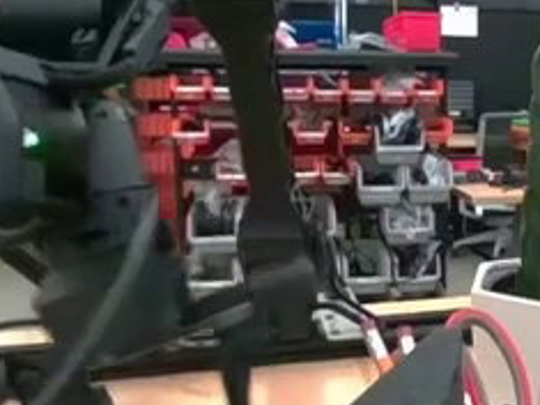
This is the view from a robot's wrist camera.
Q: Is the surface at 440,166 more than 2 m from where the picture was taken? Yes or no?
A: Yes.
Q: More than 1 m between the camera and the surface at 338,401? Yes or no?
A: No.
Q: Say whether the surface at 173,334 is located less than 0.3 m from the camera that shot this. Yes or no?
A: No.
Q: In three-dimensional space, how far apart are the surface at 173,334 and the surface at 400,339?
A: Approximately 0.425 m.
